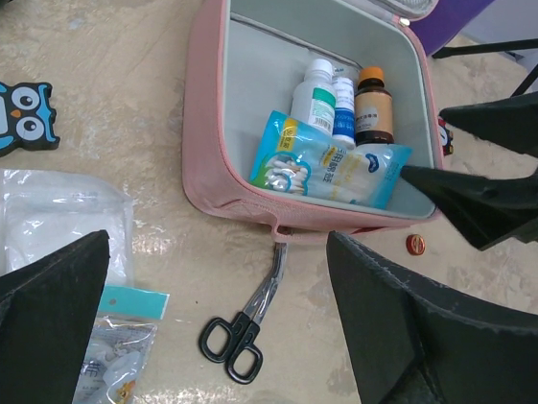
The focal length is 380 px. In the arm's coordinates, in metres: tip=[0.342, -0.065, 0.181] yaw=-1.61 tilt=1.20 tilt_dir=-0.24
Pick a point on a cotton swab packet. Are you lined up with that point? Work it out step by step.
Cotton swab packet: at (302, 161)
Going straight down, the gripper lands at: (127, 265)
Offset right in the image ≈ 0.147 m
Offset up in the image ≈ 0.101 m
Image right, in the arm's axes = (cos(yaw), sin(yaw)) = (cos(-1.61), sin(-1.61)) = (-0.039, -0.999)
Image up, in the arm's axes = (-sin(yaw), cos(yaw)) = (0.999, -0.039)
Move = offset right × image right + offset up × image up = 0.147 × (-0.039, -0.999) + 0.101 × (0.999, -0.039) = (0.095, -0.151) m
New position = tip + move = (0.342, -0.065) + (0.095, -0.151) = (0.437, -0.216) m
Length of the move = √(0.095² + (-0.151)²) = 0.178 m
Lined up (within 0.02 m)? 0.178 ≥ 0.02, so no
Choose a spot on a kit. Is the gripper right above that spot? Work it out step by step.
Kit: at (290, 5)
Going straight down, the gripper lands at: (127, 265)
Offset right in the image ≈ 0.134 m
Offset up in the image ≈ 0.267 m
Image right, in the arm's axes = (cos(yaw), sin(yaw)) = (cos(-1.61), sin(-1.61)) = (-0.039, -0.999)
Image up, in the arm's axes = (-sin(yaw), cos(yaw)) = (0.999, -0.039)
Move = offset right × image right + offset up × image up = 0.134 × (-0.039, -0.999) + 0.267 × (0.999, -0.039) = (0.262, -0.144) m
New position = tip + move = (0.342, -0.065) + (0.262, -0.144) = (0.604, -0.209) m
Length of the move = √(0.262² + (-0.144)²) = 0.299 m
Lined up (within 0.02 m)? 0.299 ≥ 0.02, so no
